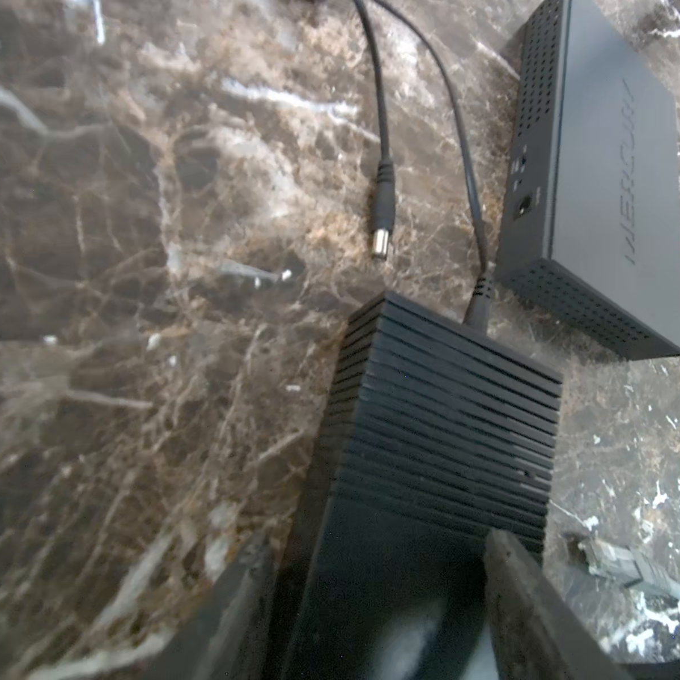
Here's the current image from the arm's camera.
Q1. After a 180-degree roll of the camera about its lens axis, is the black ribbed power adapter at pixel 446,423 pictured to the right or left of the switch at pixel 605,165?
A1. Right.

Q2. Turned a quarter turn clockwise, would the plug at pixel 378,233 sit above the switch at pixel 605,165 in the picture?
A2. Yes.

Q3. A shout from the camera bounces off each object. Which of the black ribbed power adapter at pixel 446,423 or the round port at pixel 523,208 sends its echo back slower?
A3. The round port.

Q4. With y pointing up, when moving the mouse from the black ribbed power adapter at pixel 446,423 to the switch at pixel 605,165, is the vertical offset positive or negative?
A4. Positive.

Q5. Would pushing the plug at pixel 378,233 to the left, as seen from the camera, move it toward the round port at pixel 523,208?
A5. No.

